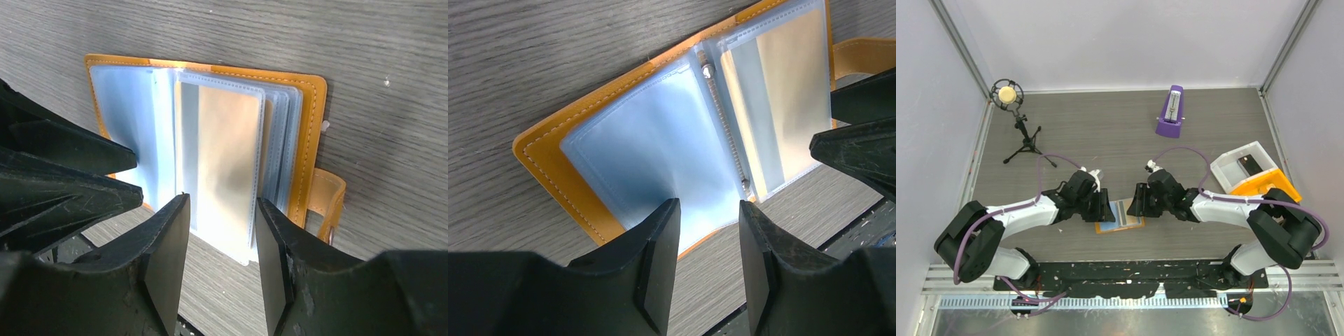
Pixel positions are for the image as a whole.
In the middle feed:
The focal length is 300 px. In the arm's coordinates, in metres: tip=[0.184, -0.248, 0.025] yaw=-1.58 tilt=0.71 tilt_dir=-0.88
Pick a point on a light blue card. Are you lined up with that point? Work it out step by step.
Light blue card: at (648, 147)
Where the gripper would land if lowered straight down: (698, 199)
Offset right in the picture ≈ -0.024 m
Offset up in the picture ≈ 0.033 m
Picture right, in the arm's axes = (cos(yaw), sin(yaw)) = (cos(-1.58), sin(-1.58)) = (-0.009, -1.000)
Picture up, in the arm's axes = (-sin(yaw), cos(yaw)) = (1.000, -0.009)
Move = offset right × picture right + offset up × picture up = -0.024 × (-0.009, -1.000) + 0.033 × (1.000, -0.009) = (0.033, 0.024) m
Target = tip + move = (0.184, -0.248) + (0.033, 0.024) = (0.217, -0.224) m
Length of the move = √(0.033² + 0.024²) = 0.041 m
Lined up (within 0.02 m)? 0.041 ≥ 0.02, so no
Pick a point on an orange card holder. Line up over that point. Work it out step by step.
Orange card holder: at (544, 166)
Where the gripper would land if lowered straight down: (698, 199)
Offset right in the picture ≈ -0.064 m
Offset up in the picture ≈ 0.033 m
Picture right, in the arm's axes = (cos(yaw), sin(yaw)) = (cos(-1.58), sin(-1.58)) = (-0.009, -1.000)
Picture up, in the arm's axes = (-sin(yaw), cos(yaw)) = (1.000, -0.009)
Move = offset right × picture right + offset up × picture up = -0.064 × (-0.009, -1.000) + 0.033 × (1.000, -0.009) = (0.034, 0.064) m
Target = tip + move = (0.184, -0.248) + (0.034, 0.064) = (0.218, -0.184) m
Length of the move = √(0.034² + 0.064²) = 0.072 m
Lined up before moving (within 0.02 m)? 0.072 ≥ 0.02, so no
